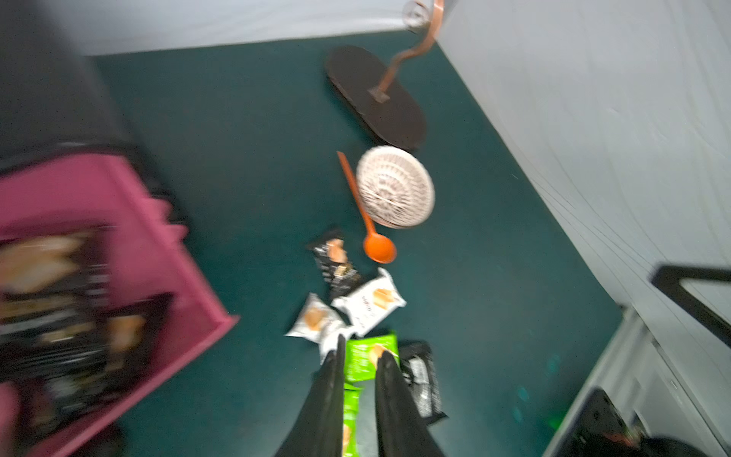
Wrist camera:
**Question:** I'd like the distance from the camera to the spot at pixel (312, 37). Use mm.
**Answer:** 457 millimetres

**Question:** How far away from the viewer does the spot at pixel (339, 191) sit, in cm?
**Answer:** 37.6 centimetres

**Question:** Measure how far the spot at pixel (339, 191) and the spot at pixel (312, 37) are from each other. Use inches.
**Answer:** 11.2 inches

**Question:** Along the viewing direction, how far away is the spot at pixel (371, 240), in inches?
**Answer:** 14.4 inches

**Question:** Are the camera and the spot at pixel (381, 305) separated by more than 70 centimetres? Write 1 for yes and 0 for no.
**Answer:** 0

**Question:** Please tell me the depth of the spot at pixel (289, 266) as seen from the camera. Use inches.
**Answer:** 12.5 inches

